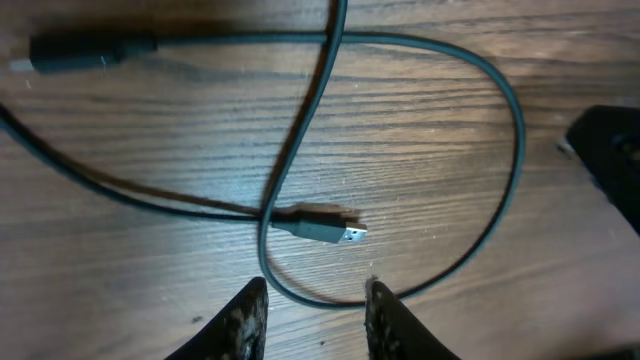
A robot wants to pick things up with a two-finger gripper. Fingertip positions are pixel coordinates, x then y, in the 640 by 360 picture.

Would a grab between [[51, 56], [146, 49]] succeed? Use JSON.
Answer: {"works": false, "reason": "too_narrow"}

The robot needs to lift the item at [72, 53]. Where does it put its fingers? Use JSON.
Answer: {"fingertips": [[81, 3], [116, 95]]}

